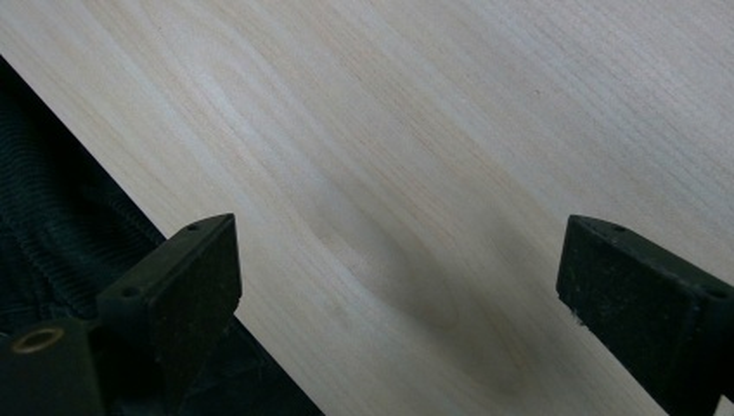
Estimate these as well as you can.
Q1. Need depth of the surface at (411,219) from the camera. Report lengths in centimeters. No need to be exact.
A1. 13 centimeters

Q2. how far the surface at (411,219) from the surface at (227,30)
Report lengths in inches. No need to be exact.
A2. 4 inches

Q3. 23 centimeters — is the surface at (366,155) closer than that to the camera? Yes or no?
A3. yes

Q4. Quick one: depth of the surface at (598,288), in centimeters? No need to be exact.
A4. 8 centimeters

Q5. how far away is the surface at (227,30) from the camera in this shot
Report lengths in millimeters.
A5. 137 millimeters

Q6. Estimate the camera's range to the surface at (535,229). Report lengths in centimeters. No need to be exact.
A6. 12 centimeters

